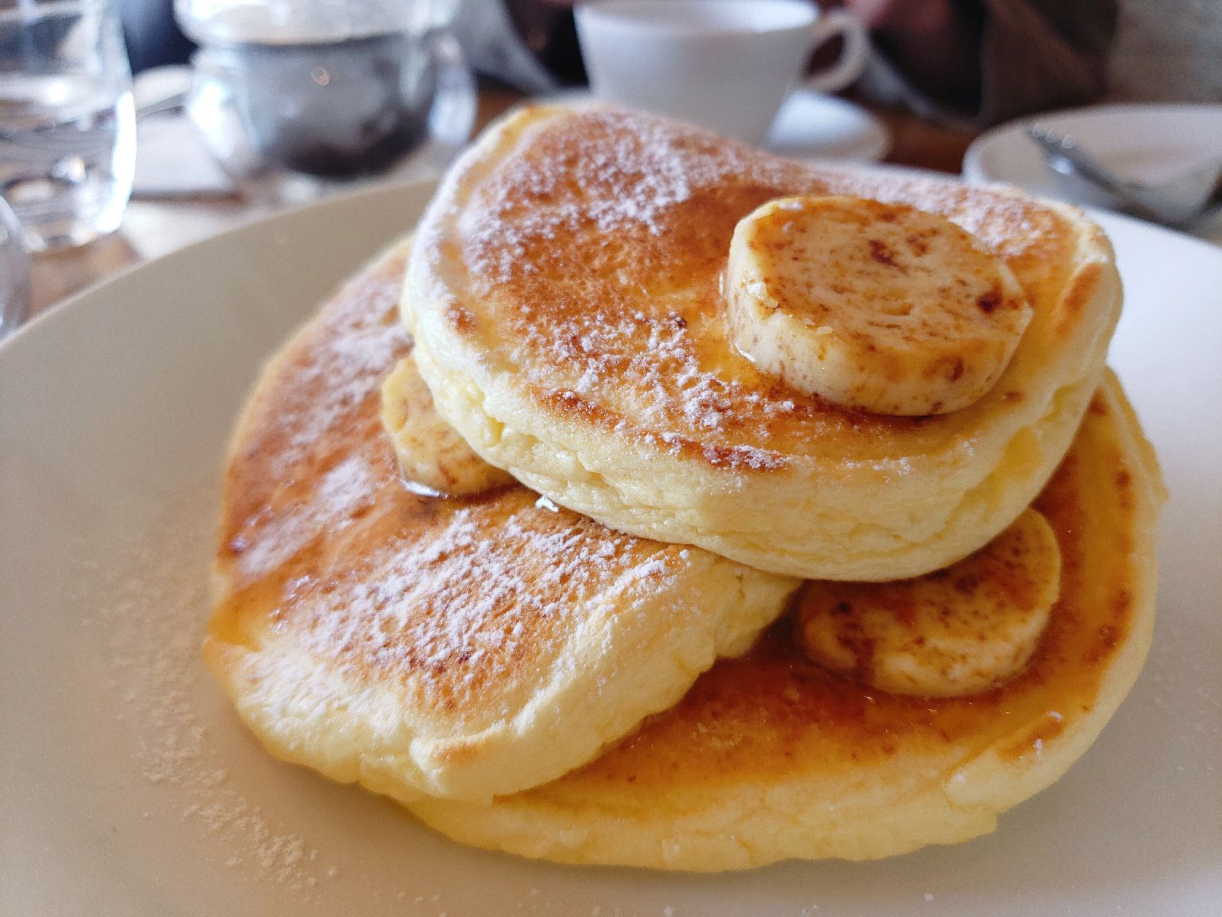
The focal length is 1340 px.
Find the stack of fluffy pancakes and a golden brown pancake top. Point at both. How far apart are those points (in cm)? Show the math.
Stack of fluffy pancakes: pixel (682, 520), depth ≈ 20.7 cm
Golden brown pancake top: pixel (651, 280), depth ≈ 23.7 cm
Difference in the image plane ≈ 4.1 cm
Depth difference = 23.7 − 20.7 = 3.0 cm
Total distance = √(difference in the image plane² + depth difference²) = √(4.1² + 3.0²) = 5.1 cm
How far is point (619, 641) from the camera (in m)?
0.201
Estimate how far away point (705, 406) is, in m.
0.209
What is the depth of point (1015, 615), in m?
0.218
